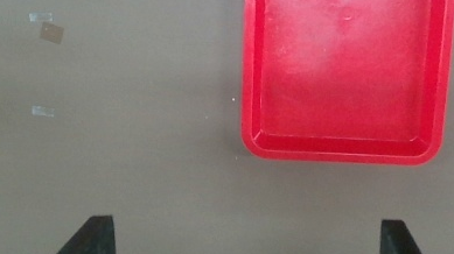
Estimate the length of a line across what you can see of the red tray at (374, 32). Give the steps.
Actual size ~ 26.0 cm
Edges: (245, 27), (452, 36)
Size in pixels = sqrt((452 - 245)**2 + (36 - 27)**2) = 207 px
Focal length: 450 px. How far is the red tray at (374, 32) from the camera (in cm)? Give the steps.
Depth = focal length * actual size / size in pixels = 450 * 26.0 / 207 = 56.5 cm
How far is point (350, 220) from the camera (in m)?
0.64
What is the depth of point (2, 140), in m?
0.64
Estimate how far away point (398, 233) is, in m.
0.13
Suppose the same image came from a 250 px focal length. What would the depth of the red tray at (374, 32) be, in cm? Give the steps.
Depth = focal length * actual size / size in pixels = 250 * 26.0 / 207 = 31.4 cm
